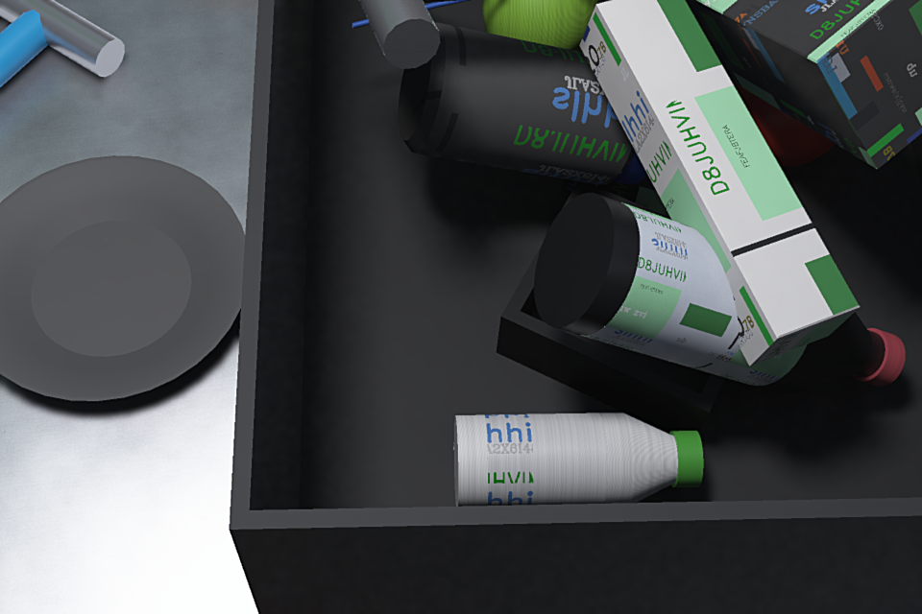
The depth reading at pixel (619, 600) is 55.2 cm.
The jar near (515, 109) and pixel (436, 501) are 21.5 cm apart.
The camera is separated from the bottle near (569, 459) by 65.9 cm.
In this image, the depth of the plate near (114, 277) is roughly 75.6 cm.
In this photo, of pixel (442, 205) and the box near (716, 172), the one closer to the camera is the box near (716, 172).
